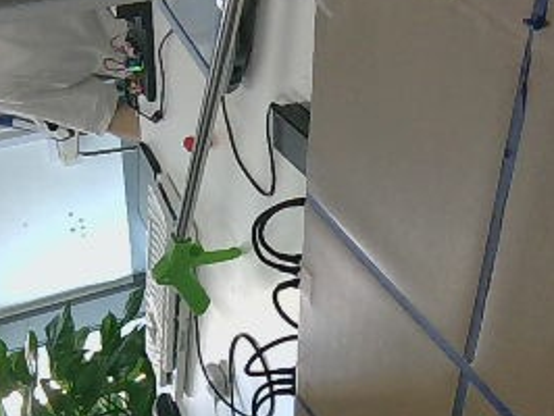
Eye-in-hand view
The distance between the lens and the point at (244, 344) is 51.2 in.
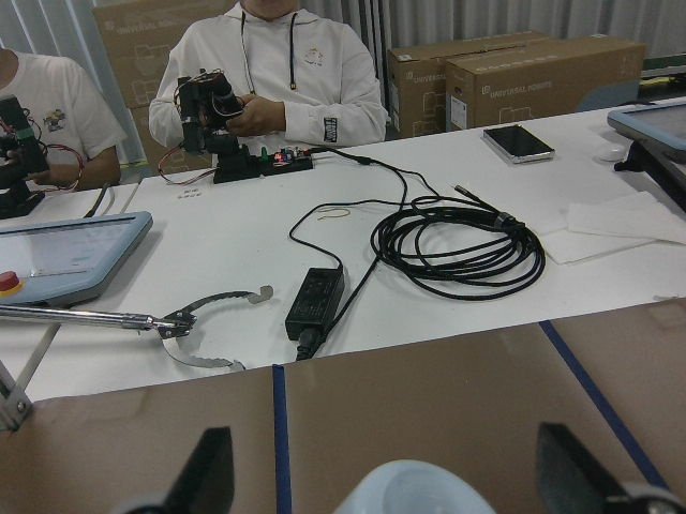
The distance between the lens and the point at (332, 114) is 47.5 in.
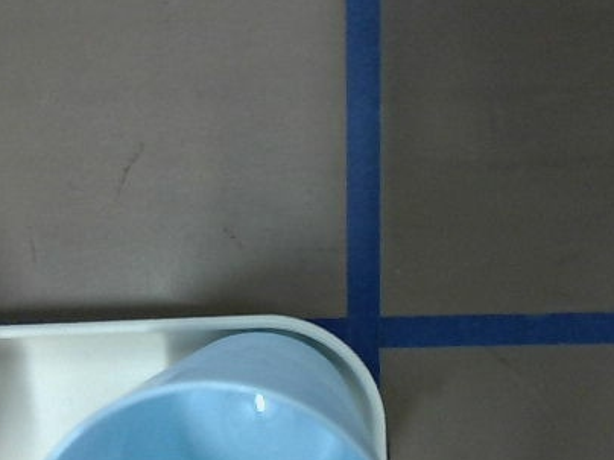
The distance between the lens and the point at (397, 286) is 8.4 in.
